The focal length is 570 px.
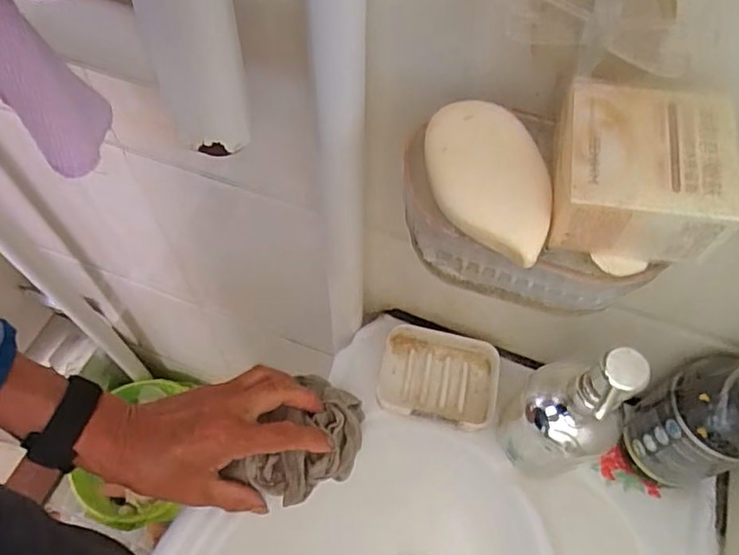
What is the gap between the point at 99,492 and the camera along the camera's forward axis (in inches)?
40.24

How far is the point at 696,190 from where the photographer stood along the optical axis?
236mm

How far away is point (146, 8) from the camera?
0.912ft

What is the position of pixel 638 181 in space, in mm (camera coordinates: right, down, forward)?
(111, -40, 238)

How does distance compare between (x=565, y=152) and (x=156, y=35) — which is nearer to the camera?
(x=565, y=152)

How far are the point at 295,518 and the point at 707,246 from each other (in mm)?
432

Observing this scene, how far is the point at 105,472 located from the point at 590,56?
39.6 centimetres

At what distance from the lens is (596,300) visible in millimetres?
281

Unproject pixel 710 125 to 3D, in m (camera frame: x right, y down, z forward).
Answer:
(0.147, -0.066, 0.249)

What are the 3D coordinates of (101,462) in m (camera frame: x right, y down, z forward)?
(-0.189, 0.130, 0.396)

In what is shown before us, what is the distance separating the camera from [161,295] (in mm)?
780

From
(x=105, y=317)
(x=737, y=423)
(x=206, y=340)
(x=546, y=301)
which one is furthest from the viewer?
(x=105, y=317)

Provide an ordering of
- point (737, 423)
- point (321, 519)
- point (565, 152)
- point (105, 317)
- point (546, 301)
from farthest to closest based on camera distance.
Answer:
point (105, 317) > point (321, 519) > point (737, 423) > point (546, 301) > point (565, 152)

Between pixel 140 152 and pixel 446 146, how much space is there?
340 millimetres

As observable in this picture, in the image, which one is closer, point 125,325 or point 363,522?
point 363,522

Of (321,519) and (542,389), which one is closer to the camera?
(542,389)

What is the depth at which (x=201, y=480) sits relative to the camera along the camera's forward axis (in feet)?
1.390

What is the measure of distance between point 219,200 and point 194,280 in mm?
210

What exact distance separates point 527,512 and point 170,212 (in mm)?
451

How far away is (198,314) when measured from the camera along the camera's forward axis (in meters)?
0.787

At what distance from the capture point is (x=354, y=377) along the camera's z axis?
1.744 feet

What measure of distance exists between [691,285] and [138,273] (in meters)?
0.639

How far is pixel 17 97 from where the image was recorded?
0.553 ft
